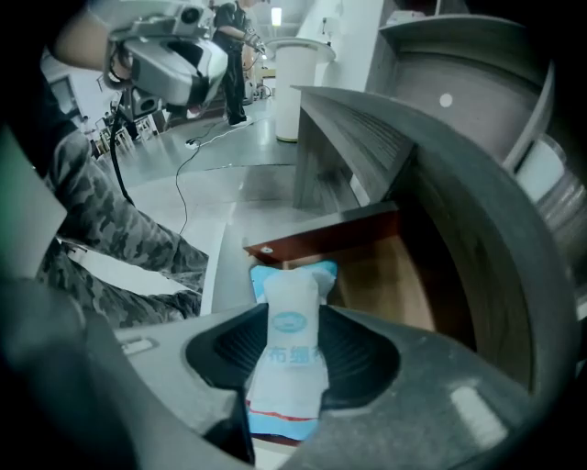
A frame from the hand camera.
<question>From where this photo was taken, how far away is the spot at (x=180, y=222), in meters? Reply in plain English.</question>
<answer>Looking through the camera, the spot at (x=180, y=222) is about 0.837 meters away.</answer>
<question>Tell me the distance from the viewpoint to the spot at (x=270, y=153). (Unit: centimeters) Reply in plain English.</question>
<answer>The depth of the spot at (x=270, y=153) is 84.7 centimeters.</answer>
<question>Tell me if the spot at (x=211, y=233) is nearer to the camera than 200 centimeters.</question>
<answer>Yes</answer>
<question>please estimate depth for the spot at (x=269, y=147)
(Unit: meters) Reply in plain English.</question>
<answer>Looking through the camera, the spot at (x=269, y=147) is about 0.900 meters away.</answer>
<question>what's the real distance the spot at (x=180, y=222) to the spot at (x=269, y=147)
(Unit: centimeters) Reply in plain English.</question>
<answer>Straight-line distance, the spot at (x=180, y=222) to the spot at (x=269, y=147): 85.5 centimeters.</answer>
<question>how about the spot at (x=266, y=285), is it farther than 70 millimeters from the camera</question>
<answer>Yes</answer>
